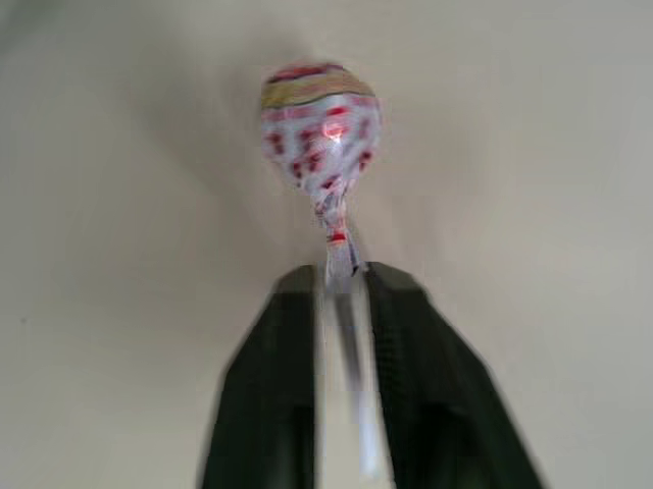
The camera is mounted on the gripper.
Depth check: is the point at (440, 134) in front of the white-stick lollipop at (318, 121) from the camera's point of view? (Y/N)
N.
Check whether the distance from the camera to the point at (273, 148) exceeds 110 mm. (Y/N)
N.
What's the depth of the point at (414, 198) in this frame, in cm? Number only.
10.4
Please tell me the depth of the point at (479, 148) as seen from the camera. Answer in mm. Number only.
104
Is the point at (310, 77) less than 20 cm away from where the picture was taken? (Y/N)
Y.
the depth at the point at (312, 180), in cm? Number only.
8.6
